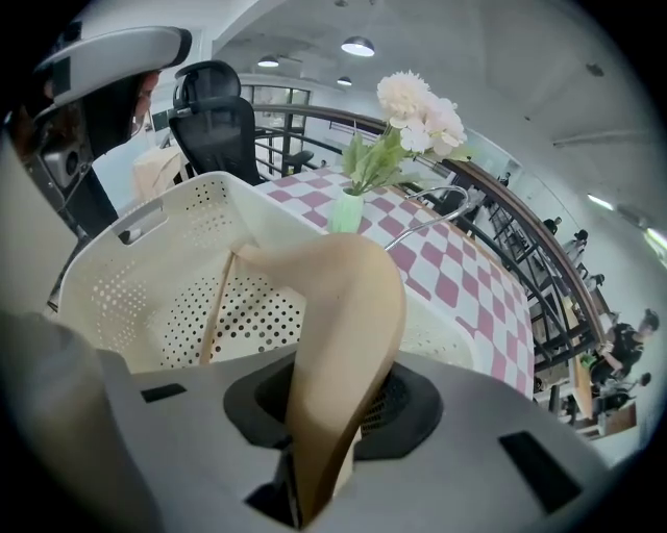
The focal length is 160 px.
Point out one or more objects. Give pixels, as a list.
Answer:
- hanger [349, 334]
- basket [137, 272]

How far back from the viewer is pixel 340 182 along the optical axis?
53.3 centimetres

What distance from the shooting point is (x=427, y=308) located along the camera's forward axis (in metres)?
0.10

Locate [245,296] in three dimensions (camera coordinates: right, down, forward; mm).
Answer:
(-131, 48, 219)

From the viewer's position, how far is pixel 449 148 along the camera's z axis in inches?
4.49

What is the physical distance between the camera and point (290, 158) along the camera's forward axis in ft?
2.32

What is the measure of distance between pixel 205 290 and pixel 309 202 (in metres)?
0.33

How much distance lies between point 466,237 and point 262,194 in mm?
690

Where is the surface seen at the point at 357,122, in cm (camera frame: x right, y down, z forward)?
(13.8, -74.4, 64.9)

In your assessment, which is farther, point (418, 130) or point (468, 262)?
point (468, 262)

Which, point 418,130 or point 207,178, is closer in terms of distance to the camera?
point 418,130

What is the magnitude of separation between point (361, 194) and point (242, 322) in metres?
0.25

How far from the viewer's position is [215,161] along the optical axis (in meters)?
0.54

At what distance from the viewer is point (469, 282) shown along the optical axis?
1.136ft

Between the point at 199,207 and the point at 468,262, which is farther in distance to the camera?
the point at 468,262

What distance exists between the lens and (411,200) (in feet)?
1.87

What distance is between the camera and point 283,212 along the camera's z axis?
0.467 ft

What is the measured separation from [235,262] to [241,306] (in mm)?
82
